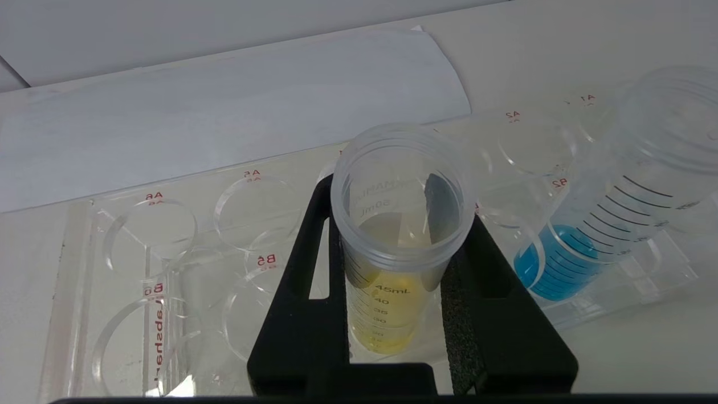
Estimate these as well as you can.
Q: the point at (281, 64) vs the blue tube at (611, 190), which is further away
Reply in plain English.
A: The point at (281, 64).
Q: Distance to the point at (90, 42) exceeds distance to the point at (600, 343) by how much? No need to be exact. Reply in plain English.
A: 81 mm, approximately.
Q: The blue tube at (611, 190) and the point at (97, 281): distance? No need to be exact. Reply in plain English.
A: Looks like 233 mm.
Q: distance camera the point at (102, 183)
No need to be exact. Reply in plain English.
A: The camera is 222 mm from the point at (102, 183).
Q: Of the point at (247, 152) and the point at (97, 281), which lies nearer to the camera? Reply in plain English.
A: The point at (97, 281) sits closer.
Q: Could you check if the point at (396, 33) is closer to the camera than 400 mm? (yes/no)
A: Yes
